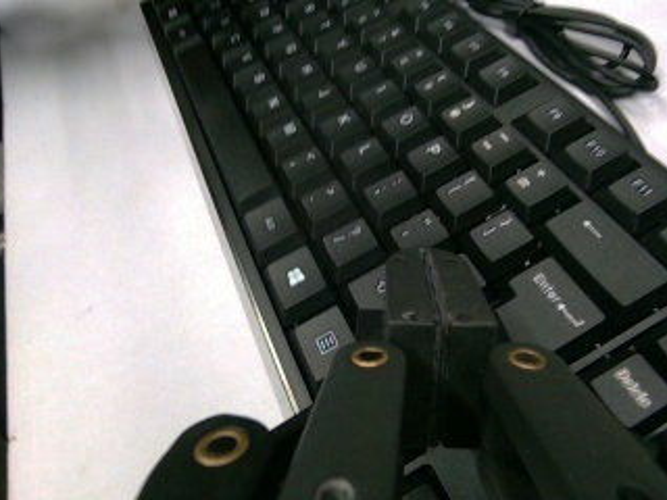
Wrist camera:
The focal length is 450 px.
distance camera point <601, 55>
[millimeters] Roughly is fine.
171 mm
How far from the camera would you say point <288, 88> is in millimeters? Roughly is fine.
192 mm
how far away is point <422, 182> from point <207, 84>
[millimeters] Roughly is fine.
117 mm
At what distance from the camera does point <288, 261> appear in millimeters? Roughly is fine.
143 mm
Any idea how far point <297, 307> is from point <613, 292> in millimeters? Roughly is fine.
86 mm
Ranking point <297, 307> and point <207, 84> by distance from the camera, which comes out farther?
point <207, 84>
